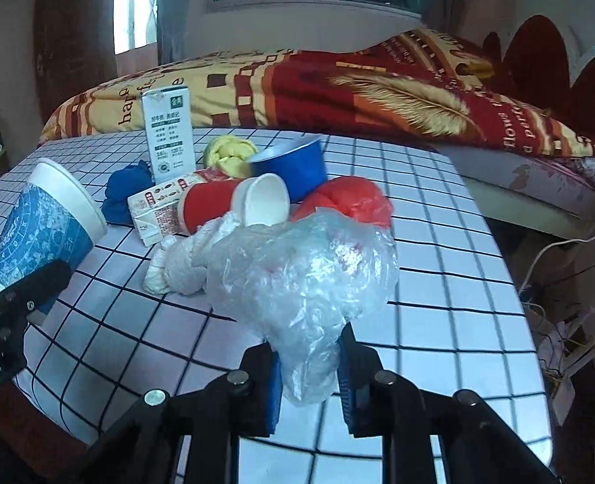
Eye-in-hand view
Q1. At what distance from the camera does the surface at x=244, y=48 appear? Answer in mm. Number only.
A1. 1587

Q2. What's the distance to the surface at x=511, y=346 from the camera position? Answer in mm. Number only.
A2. 156

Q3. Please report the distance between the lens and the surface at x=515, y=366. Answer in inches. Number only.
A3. 5.6

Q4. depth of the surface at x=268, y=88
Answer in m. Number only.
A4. 0.494

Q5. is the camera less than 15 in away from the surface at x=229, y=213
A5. yes

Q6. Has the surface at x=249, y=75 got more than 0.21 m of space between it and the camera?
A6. yes

